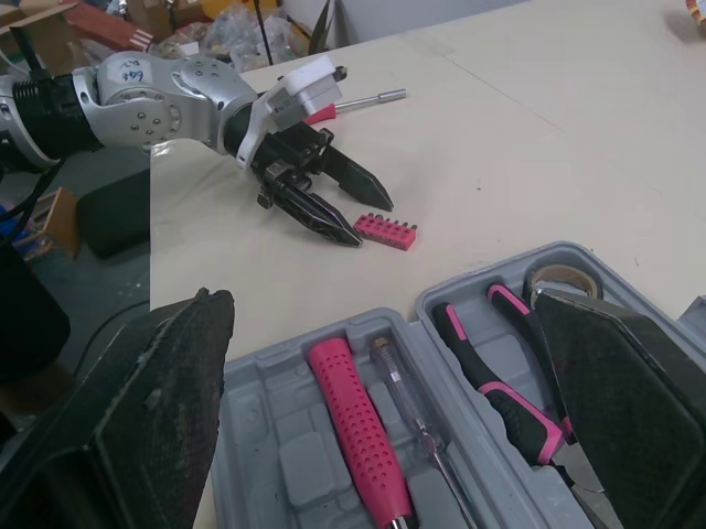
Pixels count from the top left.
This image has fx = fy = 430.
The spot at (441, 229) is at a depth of 32.9 centimeters.
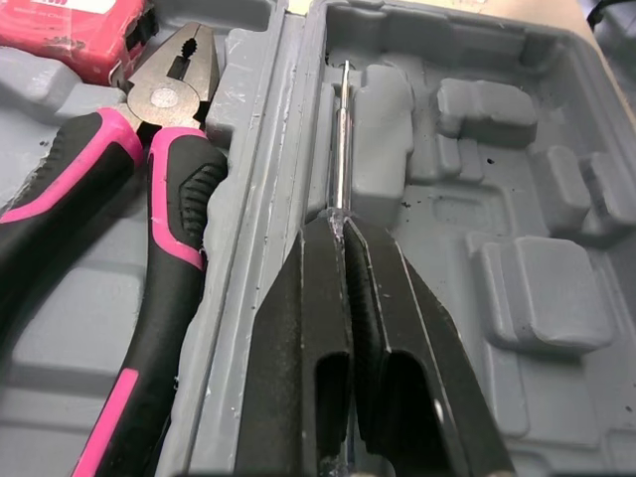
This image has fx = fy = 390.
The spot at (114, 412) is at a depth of 7.6 centimeters.
